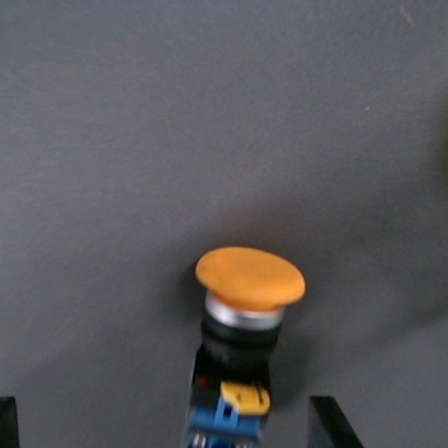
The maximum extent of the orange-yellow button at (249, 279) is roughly 1.5 inches.
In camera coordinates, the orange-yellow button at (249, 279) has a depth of 6.7 inches.
